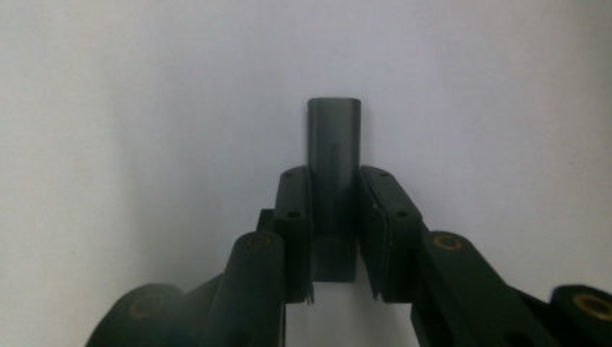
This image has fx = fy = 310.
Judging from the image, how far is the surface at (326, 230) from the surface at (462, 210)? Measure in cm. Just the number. 5.4
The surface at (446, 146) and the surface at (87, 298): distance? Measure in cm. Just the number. 13.9
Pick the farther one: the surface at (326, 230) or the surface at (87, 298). surface at (87, 298)
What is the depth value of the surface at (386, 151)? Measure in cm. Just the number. 11.2
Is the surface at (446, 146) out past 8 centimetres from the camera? yes
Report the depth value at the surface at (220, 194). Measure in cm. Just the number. 11.3
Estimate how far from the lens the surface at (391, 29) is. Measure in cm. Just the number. 11.5
